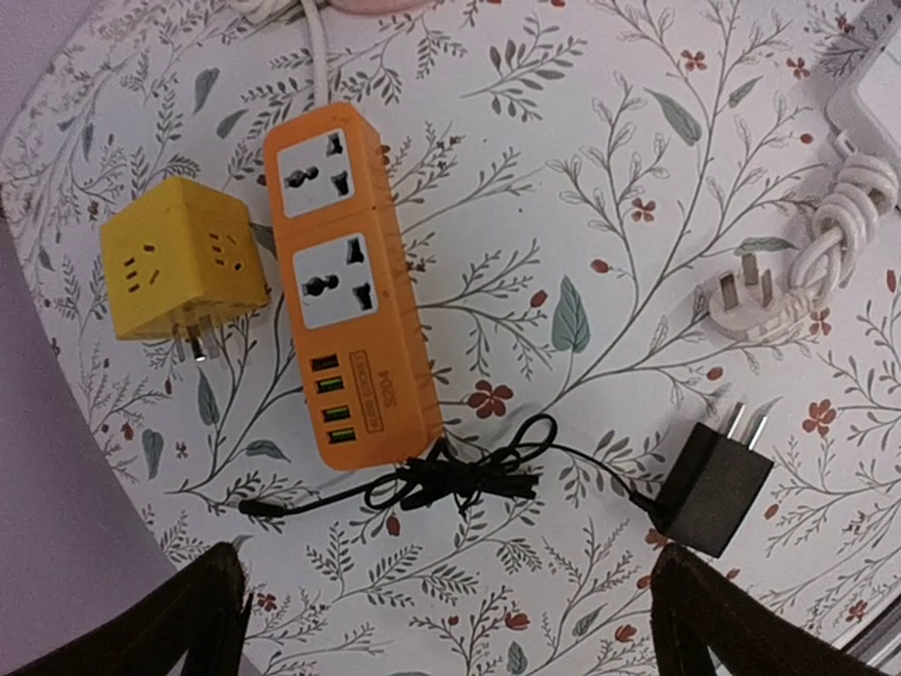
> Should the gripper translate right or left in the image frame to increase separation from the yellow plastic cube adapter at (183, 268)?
right
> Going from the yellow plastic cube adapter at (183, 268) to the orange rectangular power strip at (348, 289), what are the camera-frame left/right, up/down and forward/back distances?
0.069 m to the right; 0.009 m down; 0.015 m forward
